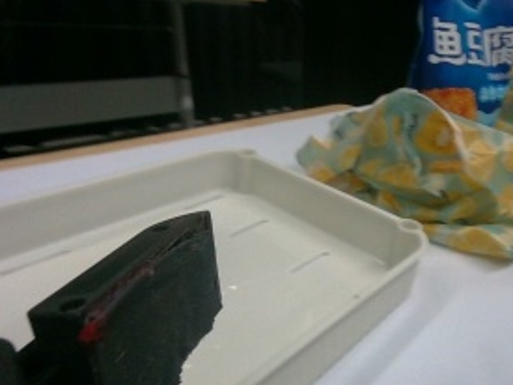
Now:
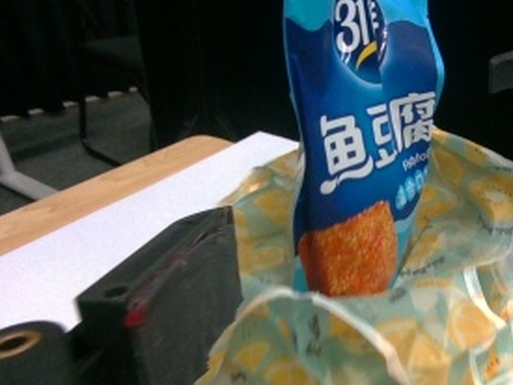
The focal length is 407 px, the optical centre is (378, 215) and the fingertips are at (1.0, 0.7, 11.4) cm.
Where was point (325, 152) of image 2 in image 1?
[434, 38]
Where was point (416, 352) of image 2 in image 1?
[475, 144]
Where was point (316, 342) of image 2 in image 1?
[414, 129]
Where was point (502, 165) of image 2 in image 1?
out of view
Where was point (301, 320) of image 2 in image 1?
[409, 111]
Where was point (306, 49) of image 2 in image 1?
out of view
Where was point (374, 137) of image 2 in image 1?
[468, 42]
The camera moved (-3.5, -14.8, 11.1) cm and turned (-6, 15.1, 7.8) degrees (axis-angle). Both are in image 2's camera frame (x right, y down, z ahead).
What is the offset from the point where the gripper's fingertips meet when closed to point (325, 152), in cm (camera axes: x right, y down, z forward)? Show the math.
Same point in image 1: (434, 38)
Lens distortion: small
With the camera's turn undone = (434, 38) rotated by (6, -15.1, -7.8) degrees = (297, -16)
Disparity in y = -16 - 152 = -168 px
Pixels from centre = -16 - 215 = -231 px
Depth = (focal length · move down - pixels from centre · move ahead) / disparity = (407 · (-14.8) - (-231) · 11.1) / (-168) = (-6023.6 - (-2564.1)) / (-168) = -3459.5 / (-168) = 20.6 cm
Right of the camera = (x - centre x) · depth / focal length = (325 - 378) · 20.6 / 407 = -2.7 cm
Down from the camera = (y - centre y) · depth / focal length = (152 - 215) · 20.6 / 407 = -3.2 cm
Offset = (right, down, depth) - fingertips = (-2.7, -3.2, 20.6) - (1.0, 0.7, 11.4) = (-3.7, -3.9, 9.2) cm
Between the fingers? no
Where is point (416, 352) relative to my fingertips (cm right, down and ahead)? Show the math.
Same point in image 1: (475, 144)
Lens distortion: small
With the camera's turn undone = (475, 144) rotated by (6, -15.1, -7.8) degrees = (354, 96)
Disparity in y = 96 - 352 = -256 px
Pixels from centre = 96 - 215 = -119 px
Depth = (focal length · move down - pixels from centre · move ahead) / disparity = (407 · (-14.8) - (-119) · 11.1) / (-256) = (-6023.6 - (-1320.9)) / (-256) = -4702.7 / (-256) = 18.4 cm
Right of the camera = (x - centre x) · depth / focal length = (416 - 378) · 18.4 / 407 = 1.7 cm
Down from the camera = (y - centre y) · depth / focal length = (352 - 215) · 18.4 / 407 = 6.2 cm
Offset = (right, down, depth) - fingertips = (1.7, 6.2, 18.4) - (1.0, 0.7, 11.4) = (0.7, 5.5, 7.0) cm
Between the fingers? no
